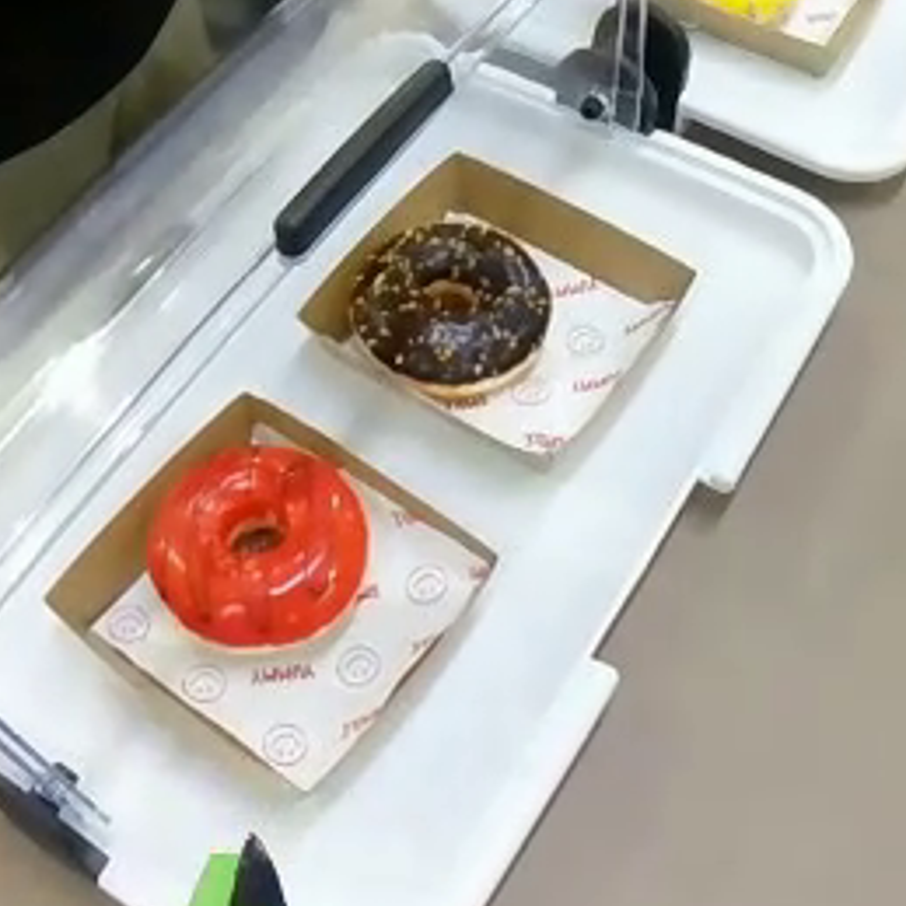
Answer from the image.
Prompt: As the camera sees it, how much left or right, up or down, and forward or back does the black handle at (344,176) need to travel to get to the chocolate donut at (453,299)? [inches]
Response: right by 1.0, down by 0.6 and forward by 7.4

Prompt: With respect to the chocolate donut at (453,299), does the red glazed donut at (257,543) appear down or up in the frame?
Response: down

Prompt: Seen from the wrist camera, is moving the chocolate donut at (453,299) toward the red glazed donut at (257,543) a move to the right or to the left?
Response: left

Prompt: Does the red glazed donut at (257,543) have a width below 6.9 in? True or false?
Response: true

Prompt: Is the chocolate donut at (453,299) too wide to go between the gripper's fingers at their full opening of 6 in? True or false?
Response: false

